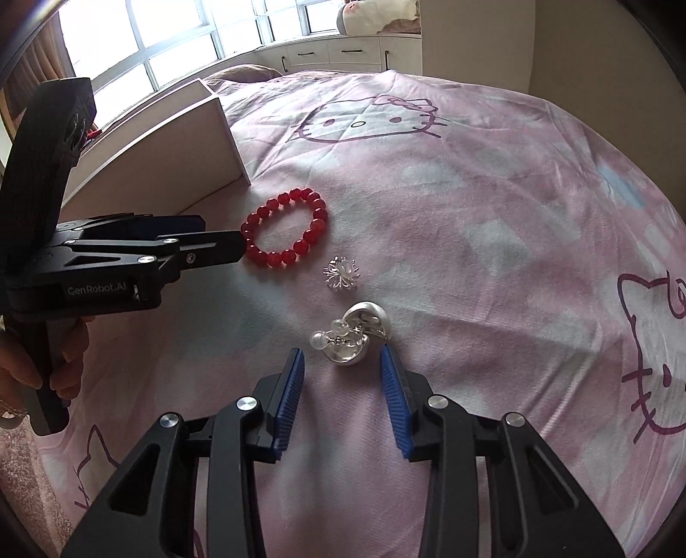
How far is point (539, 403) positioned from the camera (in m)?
0.087

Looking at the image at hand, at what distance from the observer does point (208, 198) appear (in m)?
0.232

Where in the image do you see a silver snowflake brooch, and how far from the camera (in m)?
[342, 274], 0.148 m

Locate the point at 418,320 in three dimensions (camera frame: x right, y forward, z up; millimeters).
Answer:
(37, 125, -17)

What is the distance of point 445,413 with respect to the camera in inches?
2.64

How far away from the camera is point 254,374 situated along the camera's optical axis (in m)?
0.127

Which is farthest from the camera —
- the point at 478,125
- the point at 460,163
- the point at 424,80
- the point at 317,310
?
the point at 424,80

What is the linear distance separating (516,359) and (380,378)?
66 mm

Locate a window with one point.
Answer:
(287, 25)

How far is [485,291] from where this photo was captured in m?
0.121

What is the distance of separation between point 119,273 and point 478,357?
0.514 ft

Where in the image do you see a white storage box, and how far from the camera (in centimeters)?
(172,146), 17.1 centimeters

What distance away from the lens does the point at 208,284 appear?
0.166 m

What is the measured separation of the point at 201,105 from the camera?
15.4 centimetres

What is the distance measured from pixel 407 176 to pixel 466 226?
0.195 feet

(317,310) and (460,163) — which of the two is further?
(460,163)

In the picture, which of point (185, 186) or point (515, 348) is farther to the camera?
point (185, 186)

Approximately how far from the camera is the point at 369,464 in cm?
9.4

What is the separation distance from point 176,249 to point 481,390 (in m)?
0.154

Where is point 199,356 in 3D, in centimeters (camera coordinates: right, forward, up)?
(-8.6, 13.7, -4.2)

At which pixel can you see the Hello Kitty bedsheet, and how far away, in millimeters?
(493, 215), 143 millimeters
